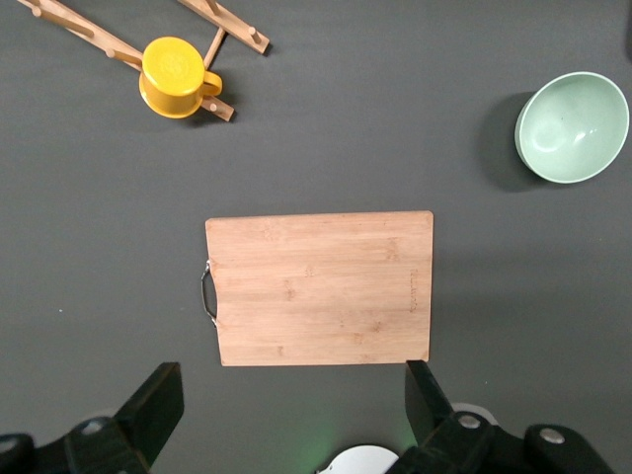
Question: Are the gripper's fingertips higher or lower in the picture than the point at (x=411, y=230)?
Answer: Lower.

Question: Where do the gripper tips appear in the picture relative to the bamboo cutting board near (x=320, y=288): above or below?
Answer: Below.

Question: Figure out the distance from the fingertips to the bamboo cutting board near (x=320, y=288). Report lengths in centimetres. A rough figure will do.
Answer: 42 cm.

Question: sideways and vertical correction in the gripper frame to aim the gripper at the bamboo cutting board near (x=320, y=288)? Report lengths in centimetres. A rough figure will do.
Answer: Right: 1 cm; down: 5 cm.

